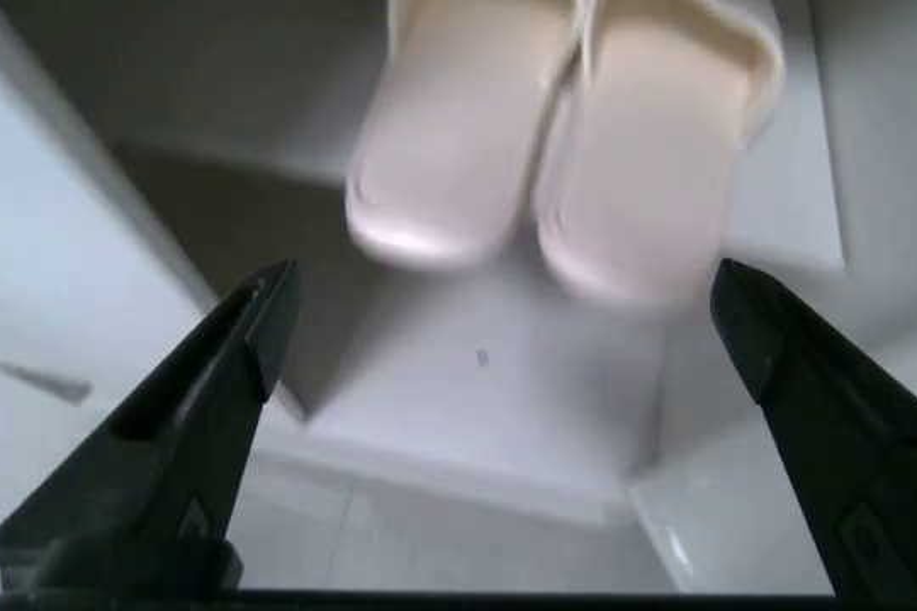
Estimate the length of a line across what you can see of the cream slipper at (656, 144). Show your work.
Actual span ≈ 7.4 cm
Edge pixels: (570, 124), (736, 163)
Span in the image = √((736 − 570)² + (163 − 124)²) = 171 px
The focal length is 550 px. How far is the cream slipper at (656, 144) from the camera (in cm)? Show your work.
Depth = focal length × actual span / span in the image = 550 × 7.4 / 171 = 23.8 cm
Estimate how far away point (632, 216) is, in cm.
22.4
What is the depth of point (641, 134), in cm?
24.5
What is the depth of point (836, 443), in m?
0.087
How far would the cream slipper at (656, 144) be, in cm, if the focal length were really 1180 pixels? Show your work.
Depth = focal length × actual span / span in the image = 1180 × 7.4 / 171 = 51.1 cm
